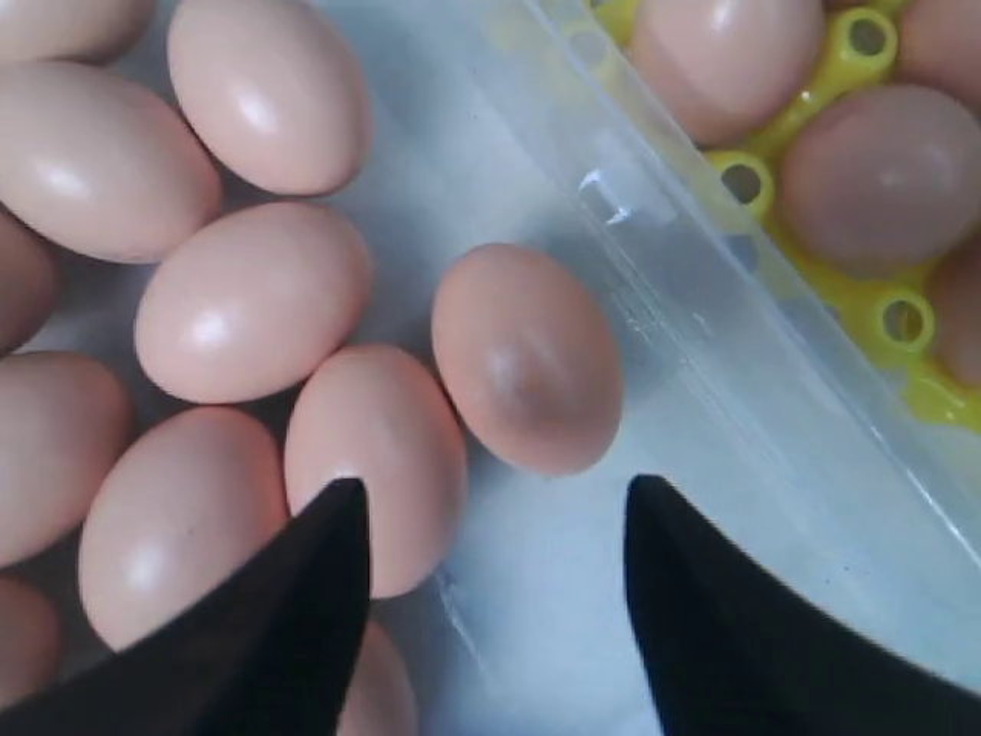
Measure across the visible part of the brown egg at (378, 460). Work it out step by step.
True size ≈ 4.7 cm
Endpoints: (307, 385), (453, 539)
Size in pixels = √((453 − 307)² + (539 − 385)²) = 212 px
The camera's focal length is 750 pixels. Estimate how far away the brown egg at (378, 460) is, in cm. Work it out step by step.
Depth = focal length × true size ÷ size in pixels = 750 × 4.7 ÷ 212 = 16.6 cm
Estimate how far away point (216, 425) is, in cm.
16.7
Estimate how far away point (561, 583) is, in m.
0.21
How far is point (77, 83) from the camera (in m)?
0.17
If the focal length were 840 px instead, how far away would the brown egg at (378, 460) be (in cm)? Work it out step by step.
Depth = focal length × true size ÷ size in pixels = 840 × 4.7 ÷ 212 = 18.6 cm
